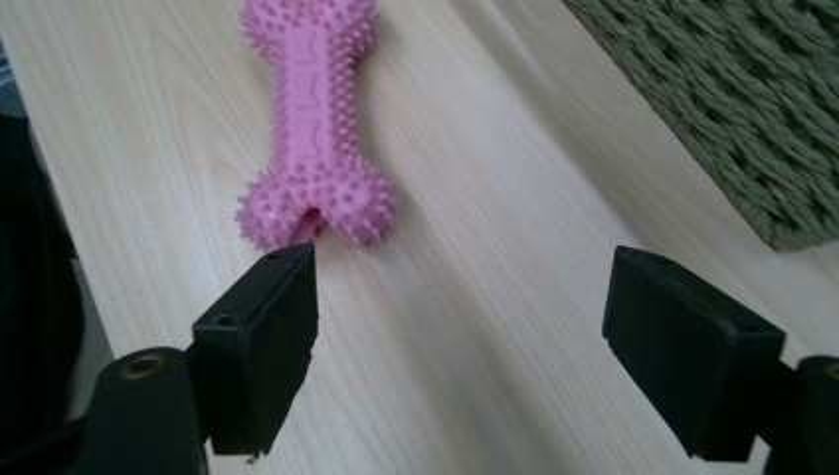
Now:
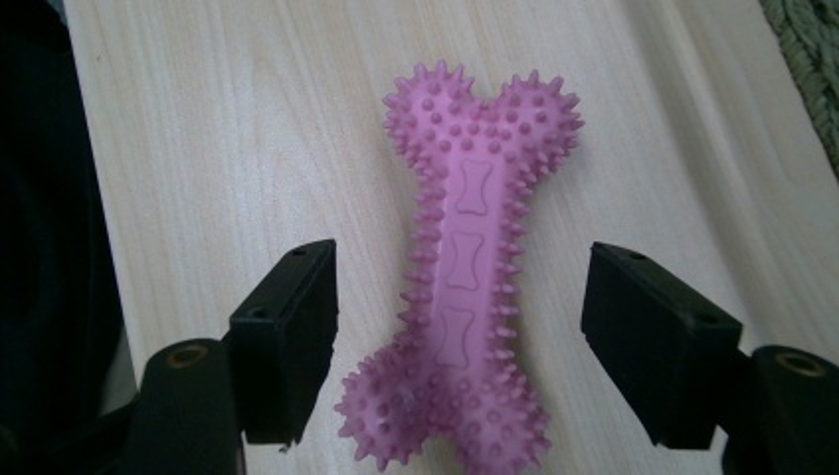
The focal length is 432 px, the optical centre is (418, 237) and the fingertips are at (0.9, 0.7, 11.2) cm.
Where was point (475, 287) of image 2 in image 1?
[316, 104]
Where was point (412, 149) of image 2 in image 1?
[261, 39]
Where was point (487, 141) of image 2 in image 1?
[309, 18]
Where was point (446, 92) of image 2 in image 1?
out of view
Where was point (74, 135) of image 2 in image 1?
[21, 163]
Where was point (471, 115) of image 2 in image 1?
[296, 6]
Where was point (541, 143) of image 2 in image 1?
[346, 11]
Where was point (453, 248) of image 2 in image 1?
[296, 86]
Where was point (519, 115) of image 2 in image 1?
out of view
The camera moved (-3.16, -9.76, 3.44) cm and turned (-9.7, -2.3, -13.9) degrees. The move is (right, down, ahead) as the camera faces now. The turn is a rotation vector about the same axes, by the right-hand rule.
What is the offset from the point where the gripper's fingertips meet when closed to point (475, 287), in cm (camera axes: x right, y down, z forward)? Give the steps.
In image 1: (316, 104)
Lens distortion: small
Corrected for the turn = (316, 104) rotated by (9.7, 2.3, 13.9) degrees = (373, 0)
Disparity in y = 0 - 287 = -287 px
Pixels from centre = 0 - 237 = -237 px
Depth = (focal length * move down - pixels from centre * move ahead) / disparity = (432 * (-9.76) - (-237) * 3.44) / (-287) = (-4216.32 - (-815.28)) / (-287) = -3401.04 / (-287) = 11.9 cm
Right of the camera = (x - centre x) * depth / focal length = (475 - 418) * 11.9 / 432 = 1.6 cm
Down from the camera = (y - centre y) * depth / focal length = (287 - 237) * 11.9 / 432 = 1.4 cm
From the fingertips = (right, down, depth) - fingertips = (1.6, 1.4, 11.9) - (0.9, 0.7, 11.2) = (0.7, 0.7, 0.7) cm
Between the fingers? yes
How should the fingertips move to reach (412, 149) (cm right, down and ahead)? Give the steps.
In image 1: (261, 39)
Lens distortion: small
Corrected for the turn = (261, 39) rotated by (9.7, 2.3, 13.9) degrees = (331, -89)
Disparity in y = -89 - 149 = -238 px
Pixels from centre = -89 - 237 = -326 px
Depth = (focal length * move down - pixels from centre * move ahead) / disparity = (432 * (-9.76) - (-326) * 3.44) / (-238) = (-4216.32 - (-1121.44)) / (-238) = -3094.88 / (-238) = 13.0 cm
Right of the camera = (x - centre x) * depth / focal length = (412 - 418) * 13.0 / 432 = -0.2 cm
Down from the camera = (y - centre y) * depth / focal length = (149 - 237) * 13.0 / 432 = -2.6 cm
From the fingertips = (right, down, depth) - fingertips = (-0.2, -2.6, 13.0) - (0.9, 0.7, 11.2) = (-1.1, -3.3, 1.8) cm
Between the fingers? no
